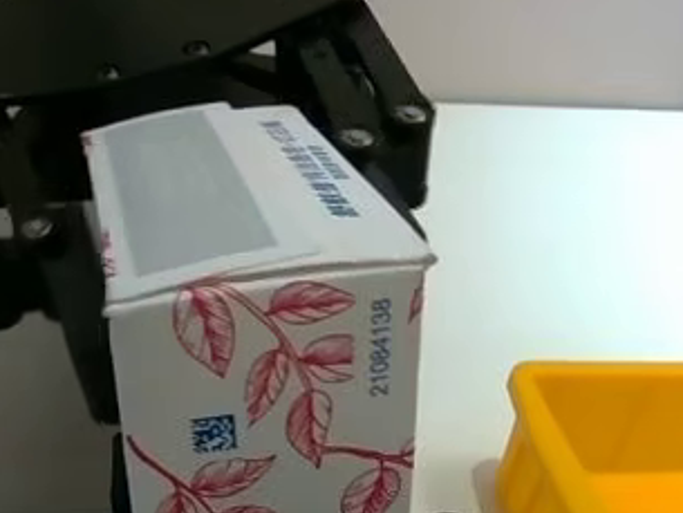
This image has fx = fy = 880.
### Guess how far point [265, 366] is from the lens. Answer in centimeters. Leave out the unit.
10.5

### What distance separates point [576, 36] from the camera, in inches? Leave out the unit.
37.1

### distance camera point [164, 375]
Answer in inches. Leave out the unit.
4.0

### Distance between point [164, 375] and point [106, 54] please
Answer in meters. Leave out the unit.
0.068

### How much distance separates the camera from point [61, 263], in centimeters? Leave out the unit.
13.0

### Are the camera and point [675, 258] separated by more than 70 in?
no

